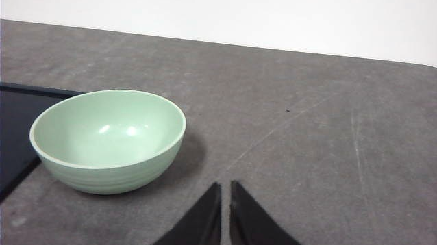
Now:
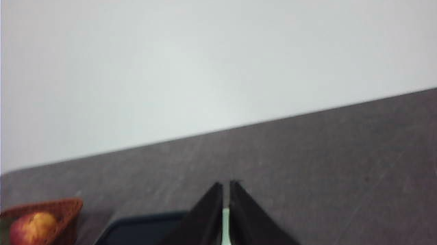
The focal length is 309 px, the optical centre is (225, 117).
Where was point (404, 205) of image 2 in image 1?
[316, 138]
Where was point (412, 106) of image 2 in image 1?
[345, 67]
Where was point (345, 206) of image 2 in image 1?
[261, 127]
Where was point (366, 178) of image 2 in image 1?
[288, 110]
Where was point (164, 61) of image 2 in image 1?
out of view
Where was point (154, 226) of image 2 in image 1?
[41, 99]
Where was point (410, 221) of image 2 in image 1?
[319, 151]
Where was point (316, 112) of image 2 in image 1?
[256, 48]
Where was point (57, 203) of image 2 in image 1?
out of view
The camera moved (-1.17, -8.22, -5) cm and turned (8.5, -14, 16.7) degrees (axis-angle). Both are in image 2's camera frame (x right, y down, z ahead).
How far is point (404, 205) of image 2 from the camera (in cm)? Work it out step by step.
In image 1: (316, 138)
Lens distortion: small
Without the rotation = (316, 138) rotated by (-8.5, 14, -16.7) degrees = (417, 147)
Disparity in y = 147 - 205 = -58 px
Pixels from centre = 147 - 117 = 30 px
Depth = (focal length × move down - pixels from centre × move ahead) / disparity = (309 × (-8.22) - 30 × (-5)) / (-58) = (-2539.98 - (-150)) / (-58) = -2389.98 / (-58) = 41.2 cm
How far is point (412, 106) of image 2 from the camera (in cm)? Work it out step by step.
In image 1: (345, 67)
Lens distortion: small
Without the rotation = (345, 67) rotated by (-8.5, 14, -16.7) degrees = (422, 62)
Disparity in y = 62 - 106 = -44 px
Pixels from centre = 62 - 117 = -55 px
Depth = (focal length × move down - pixels from centre × move ahead) / disparity = (309 × (-8.22) - (-55) × (-5)) / (-44) = (-2539.98 - 275) / (-44) = -2814.98 / (-44) = 64.0 cm
